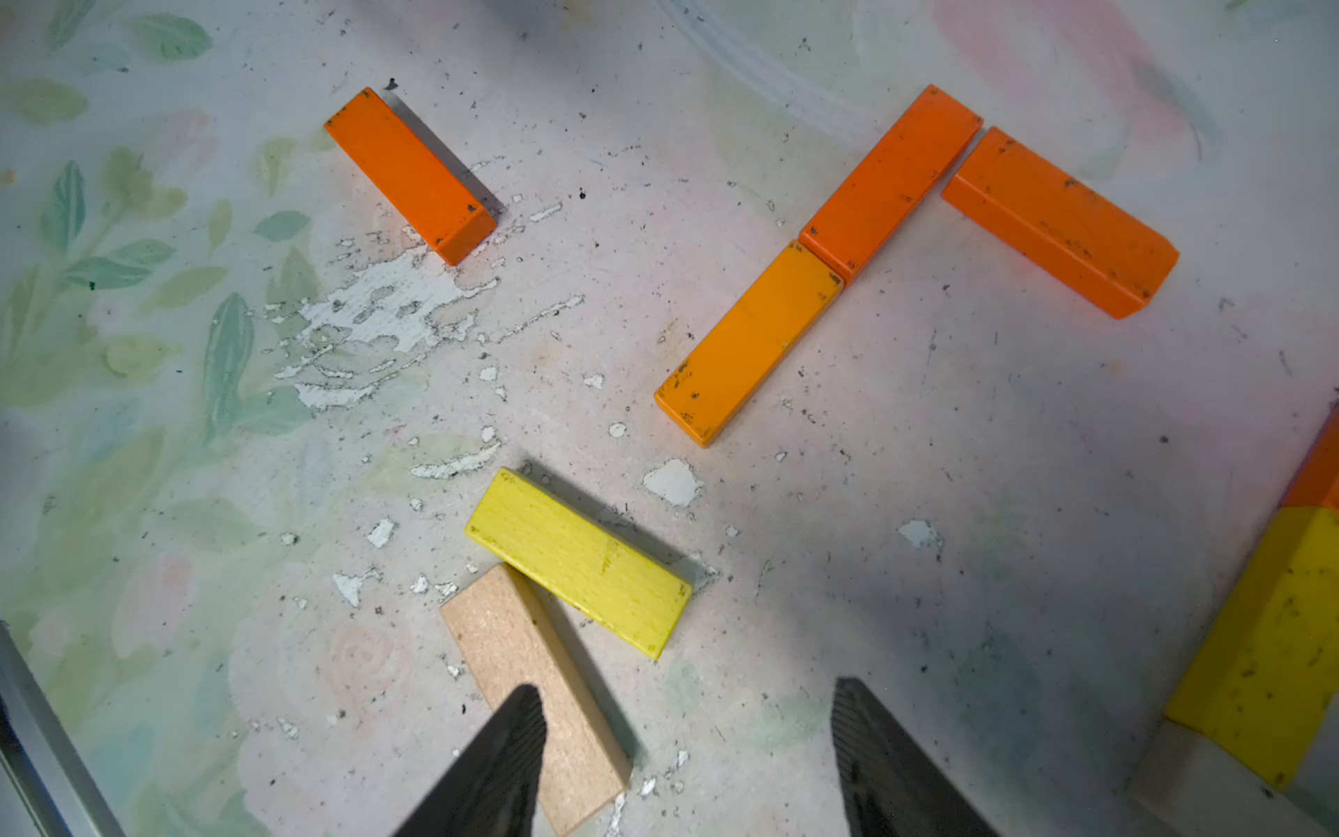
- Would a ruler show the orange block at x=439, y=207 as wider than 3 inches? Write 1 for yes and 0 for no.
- 0
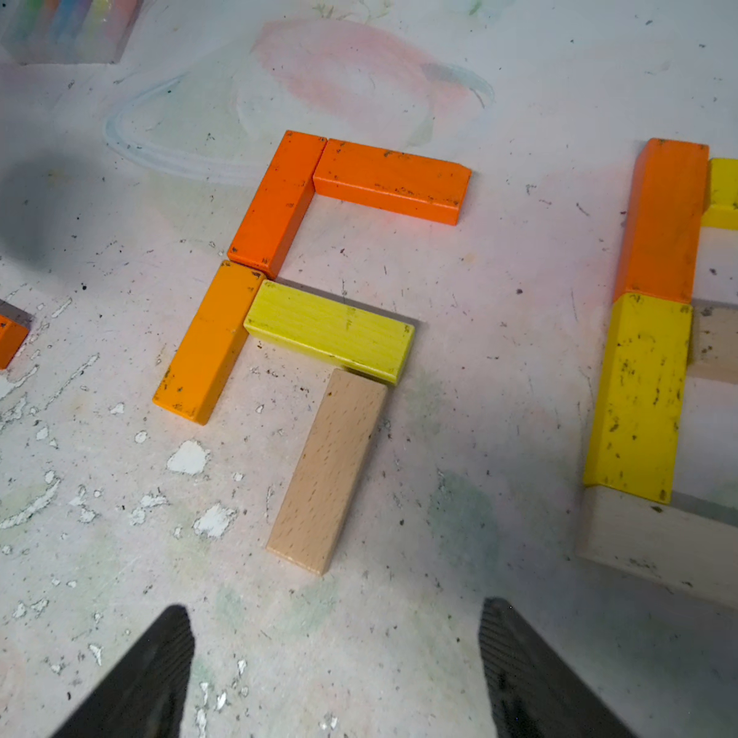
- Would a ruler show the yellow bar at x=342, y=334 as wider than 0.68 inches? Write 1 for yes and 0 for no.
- 1
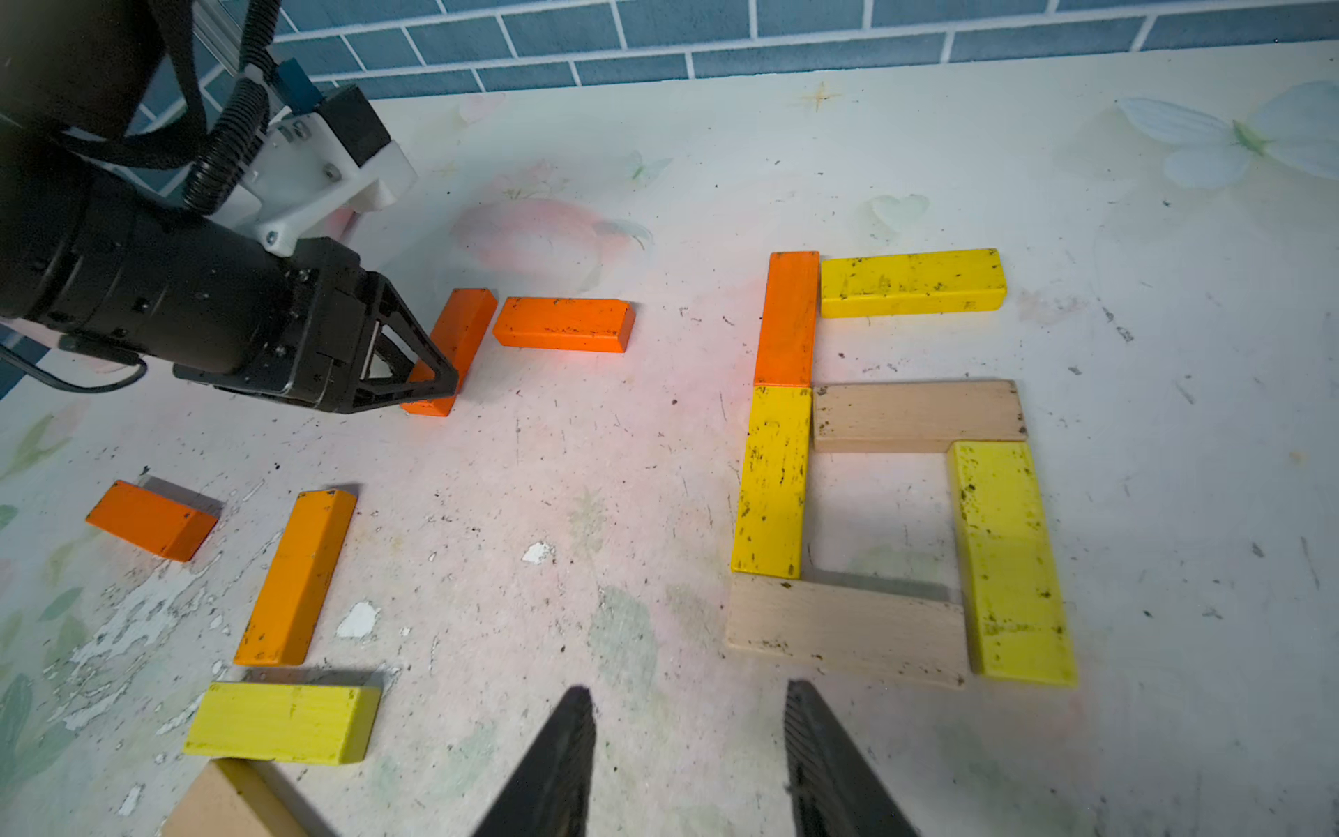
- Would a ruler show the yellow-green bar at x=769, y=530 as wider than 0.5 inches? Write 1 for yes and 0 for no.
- 1
